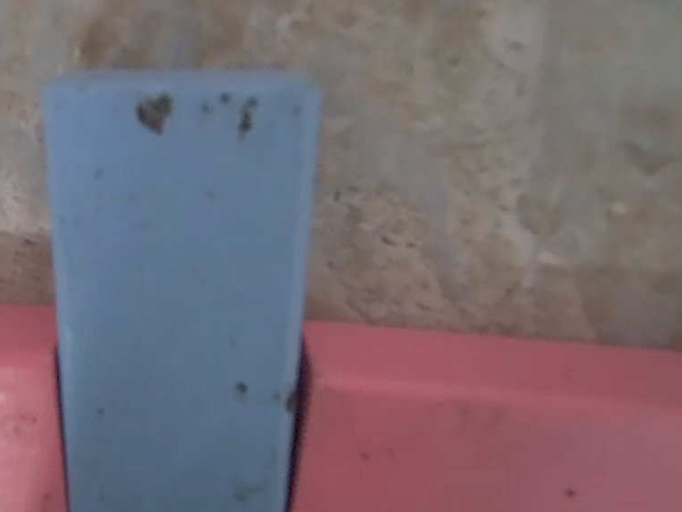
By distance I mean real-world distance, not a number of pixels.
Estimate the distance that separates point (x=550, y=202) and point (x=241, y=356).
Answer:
roughly 45 millimetres
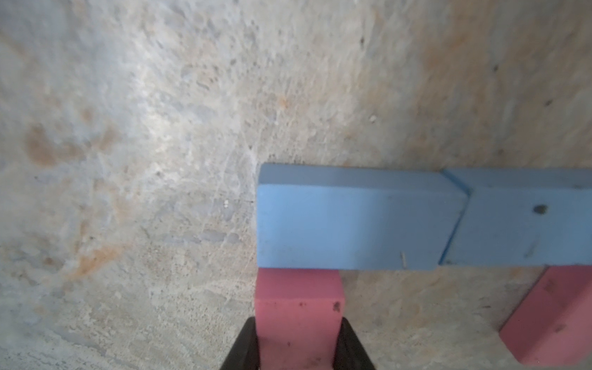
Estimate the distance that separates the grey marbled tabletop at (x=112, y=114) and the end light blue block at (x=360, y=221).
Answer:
roughly 78 millimetres
